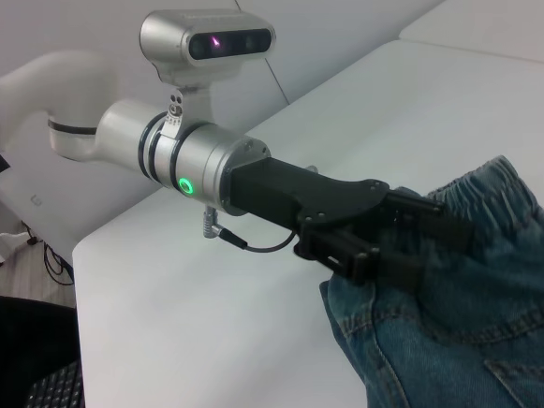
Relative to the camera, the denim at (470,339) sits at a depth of 37 cm.
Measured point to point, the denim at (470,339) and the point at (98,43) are 63 cm apart.
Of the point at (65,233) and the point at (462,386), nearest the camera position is the point at (462,386).
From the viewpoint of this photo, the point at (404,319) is 36 cm away.
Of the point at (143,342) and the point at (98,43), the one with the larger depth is the point at (98,43).
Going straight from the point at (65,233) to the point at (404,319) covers 65 cm.
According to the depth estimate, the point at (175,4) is 80 cm from the camera.
